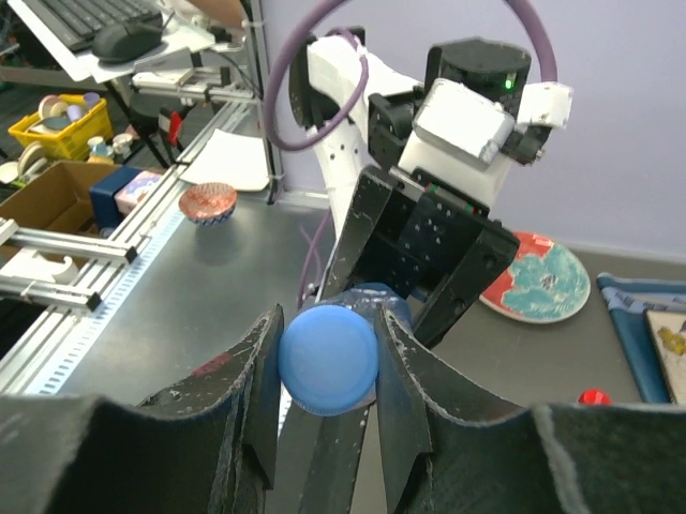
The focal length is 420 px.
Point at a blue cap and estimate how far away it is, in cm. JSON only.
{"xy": [327, 347], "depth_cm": 12.5}
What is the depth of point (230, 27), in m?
0.736
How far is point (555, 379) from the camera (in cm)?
63.5
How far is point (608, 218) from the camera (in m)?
0.834
